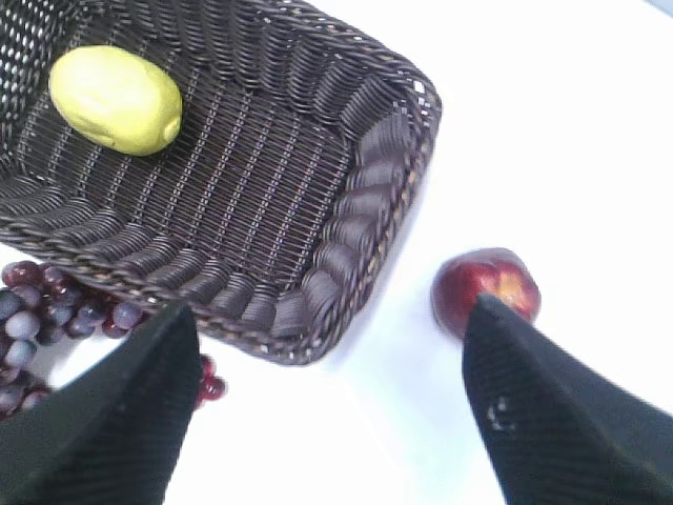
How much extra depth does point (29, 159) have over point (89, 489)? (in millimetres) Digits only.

318

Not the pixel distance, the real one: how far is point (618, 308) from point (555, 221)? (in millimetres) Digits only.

77

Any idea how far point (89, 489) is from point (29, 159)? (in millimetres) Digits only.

385

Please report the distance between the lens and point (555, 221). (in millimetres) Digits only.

383

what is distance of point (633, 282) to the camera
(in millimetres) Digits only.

380

